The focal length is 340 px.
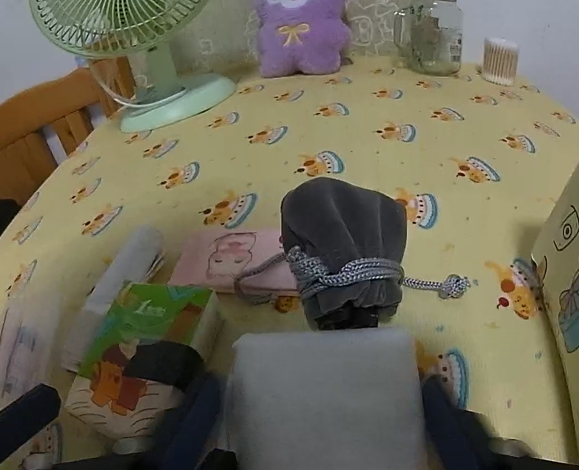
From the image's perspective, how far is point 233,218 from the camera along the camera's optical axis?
21.8 cm

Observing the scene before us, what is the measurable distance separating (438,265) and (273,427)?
0.380 ft

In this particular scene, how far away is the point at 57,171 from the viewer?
37.4 centimetres

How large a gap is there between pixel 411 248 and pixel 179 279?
0.124 meters

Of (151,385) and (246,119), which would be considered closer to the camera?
(151,385)

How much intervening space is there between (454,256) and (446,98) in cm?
27.0

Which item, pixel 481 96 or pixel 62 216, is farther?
pixel 481 96

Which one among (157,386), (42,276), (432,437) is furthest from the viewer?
(42,276)

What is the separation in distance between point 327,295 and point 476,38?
0.596 meters

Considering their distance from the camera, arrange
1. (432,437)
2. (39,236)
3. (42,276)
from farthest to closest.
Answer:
1. (39,236)
2. (42,276)
3. (432,437)

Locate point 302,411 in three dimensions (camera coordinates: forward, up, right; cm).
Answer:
(9.6, -5.5, 0.3)

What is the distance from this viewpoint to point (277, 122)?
0.329m

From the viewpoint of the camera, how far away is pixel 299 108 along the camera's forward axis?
1.152 feet

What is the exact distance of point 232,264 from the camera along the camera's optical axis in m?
0.170

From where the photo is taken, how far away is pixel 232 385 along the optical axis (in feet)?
0.354

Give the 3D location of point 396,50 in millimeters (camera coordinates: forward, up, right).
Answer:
(514, 331, 175)

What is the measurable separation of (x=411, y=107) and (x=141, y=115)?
1.070ft

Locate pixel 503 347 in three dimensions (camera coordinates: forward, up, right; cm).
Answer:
(12.2, -4.6, 9.4)

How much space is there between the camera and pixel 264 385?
105 millimetres

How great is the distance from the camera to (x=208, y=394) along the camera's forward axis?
0.093m

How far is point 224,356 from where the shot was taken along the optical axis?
0.463 ft

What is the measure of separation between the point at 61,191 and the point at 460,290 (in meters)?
0.389
